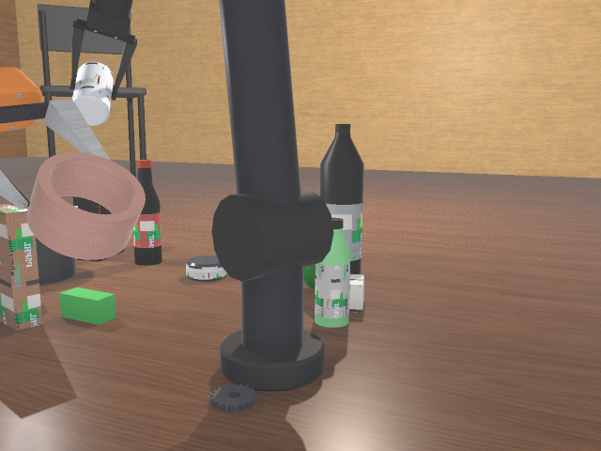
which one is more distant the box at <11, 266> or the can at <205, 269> can
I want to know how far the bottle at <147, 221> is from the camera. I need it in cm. 121.6
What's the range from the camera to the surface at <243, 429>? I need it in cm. 58.0
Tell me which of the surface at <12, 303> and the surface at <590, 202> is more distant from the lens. surface at <590, 202>
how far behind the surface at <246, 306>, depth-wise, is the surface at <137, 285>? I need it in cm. 39.9
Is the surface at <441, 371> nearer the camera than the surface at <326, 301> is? Yes
